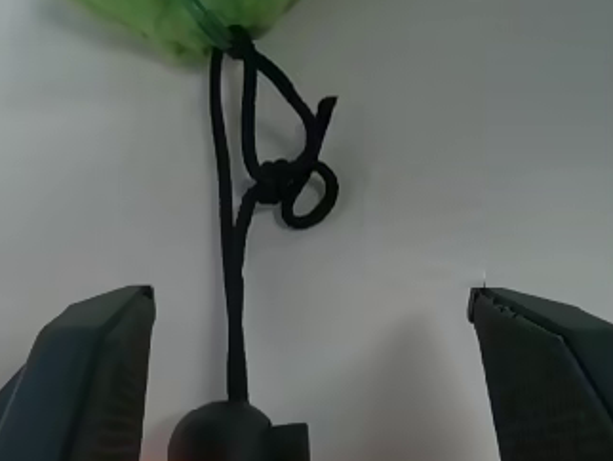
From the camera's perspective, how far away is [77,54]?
15.8cm

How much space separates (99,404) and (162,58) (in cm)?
9.8

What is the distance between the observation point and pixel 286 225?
0.434ft

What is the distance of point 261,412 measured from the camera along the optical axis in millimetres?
107

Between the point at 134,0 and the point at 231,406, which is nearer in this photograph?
the point at 231,406

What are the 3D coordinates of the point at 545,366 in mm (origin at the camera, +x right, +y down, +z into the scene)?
(26, 15, 83)

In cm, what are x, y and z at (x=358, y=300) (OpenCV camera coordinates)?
(0.8, 1.1, 12.4)

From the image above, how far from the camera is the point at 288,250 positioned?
13.0 centimetres

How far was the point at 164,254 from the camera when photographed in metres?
0.131

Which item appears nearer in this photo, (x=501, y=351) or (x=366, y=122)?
(x=501, y=351)

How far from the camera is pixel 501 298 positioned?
10.8cm

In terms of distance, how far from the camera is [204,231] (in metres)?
0.133

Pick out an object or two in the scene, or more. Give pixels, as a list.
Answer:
- cord stopper (242, 452)

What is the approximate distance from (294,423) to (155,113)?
0.072 metres

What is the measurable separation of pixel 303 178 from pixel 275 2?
3.6cm

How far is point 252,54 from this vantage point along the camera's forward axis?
0.488 ft

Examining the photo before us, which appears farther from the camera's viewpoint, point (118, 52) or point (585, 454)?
point (118, 52)

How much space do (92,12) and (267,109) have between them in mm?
49
